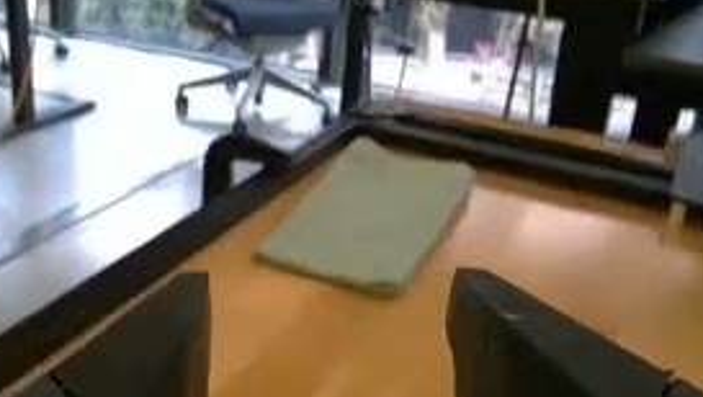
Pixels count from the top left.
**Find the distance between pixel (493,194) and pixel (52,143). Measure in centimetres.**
The distance is about 262.2 centimetres.

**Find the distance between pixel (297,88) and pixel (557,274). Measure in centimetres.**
The distance is about 295.4 centimetres.

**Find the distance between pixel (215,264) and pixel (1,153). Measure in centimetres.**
The distance is about 260.8 centimetres.

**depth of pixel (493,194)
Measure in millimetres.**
764 millimetres.

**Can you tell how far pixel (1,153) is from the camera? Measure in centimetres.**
The camera is 291.0 centimetres from pixel (1,153).

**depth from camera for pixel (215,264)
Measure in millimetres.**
I'd say 593 millimetres.

